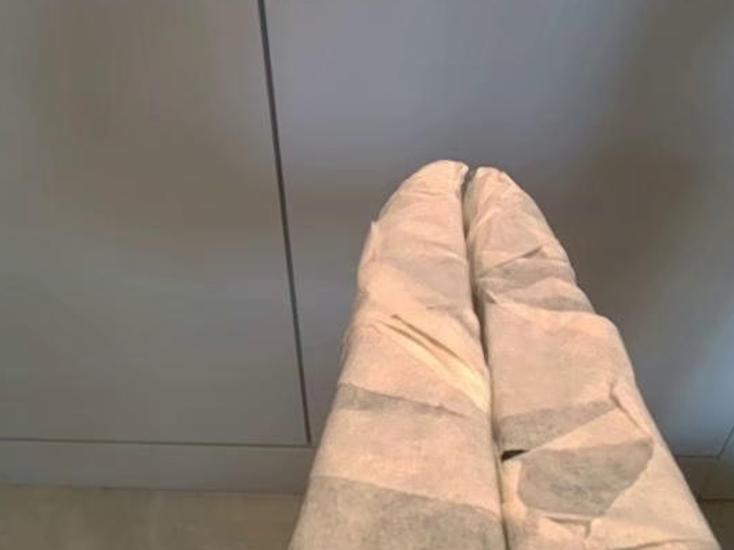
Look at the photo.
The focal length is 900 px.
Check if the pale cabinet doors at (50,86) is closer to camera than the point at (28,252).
yep
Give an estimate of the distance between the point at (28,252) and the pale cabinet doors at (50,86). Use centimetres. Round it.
19
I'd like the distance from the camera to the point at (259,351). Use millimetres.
896
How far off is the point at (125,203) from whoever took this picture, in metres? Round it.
0.74
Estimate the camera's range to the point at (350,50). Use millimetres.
627
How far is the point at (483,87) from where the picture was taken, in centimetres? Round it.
65
